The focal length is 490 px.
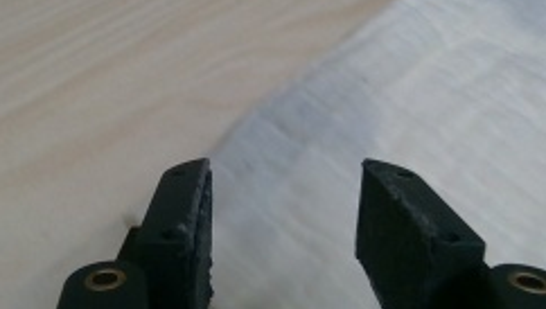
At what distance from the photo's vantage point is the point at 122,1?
0.209 meters

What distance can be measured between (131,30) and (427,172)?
0.129 m

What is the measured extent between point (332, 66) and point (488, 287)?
14.3cm

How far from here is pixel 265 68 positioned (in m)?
0.197

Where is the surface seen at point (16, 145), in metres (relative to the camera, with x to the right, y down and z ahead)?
(-0.090, -0.003, 0.167)

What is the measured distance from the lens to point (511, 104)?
7.88 inches

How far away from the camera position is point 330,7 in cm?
22.0

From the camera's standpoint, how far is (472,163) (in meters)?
0.184

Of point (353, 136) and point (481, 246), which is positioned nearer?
point (481, 246)

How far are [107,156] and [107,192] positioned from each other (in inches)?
0.56

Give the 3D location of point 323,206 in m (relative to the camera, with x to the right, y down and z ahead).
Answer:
(0.017, 0.018, 0.168)

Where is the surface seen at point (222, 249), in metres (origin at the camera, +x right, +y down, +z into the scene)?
(-0.016, 0.030, 0.156)

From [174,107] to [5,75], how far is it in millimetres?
67

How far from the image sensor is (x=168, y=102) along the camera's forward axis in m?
0.183

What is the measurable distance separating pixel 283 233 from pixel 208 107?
5.7 cm

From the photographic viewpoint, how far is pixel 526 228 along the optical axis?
17.2cm

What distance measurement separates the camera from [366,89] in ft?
0.646

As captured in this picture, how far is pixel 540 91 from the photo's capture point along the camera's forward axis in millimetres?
206

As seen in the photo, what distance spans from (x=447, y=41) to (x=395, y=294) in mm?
157

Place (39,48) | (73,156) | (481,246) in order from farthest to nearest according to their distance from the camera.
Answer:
(39,48), (73,156), (481,246)

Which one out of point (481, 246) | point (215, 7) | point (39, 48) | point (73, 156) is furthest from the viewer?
point (215, 7)

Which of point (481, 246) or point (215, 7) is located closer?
point (481, 246)

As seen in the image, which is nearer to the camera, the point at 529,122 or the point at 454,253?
the point at 454,253
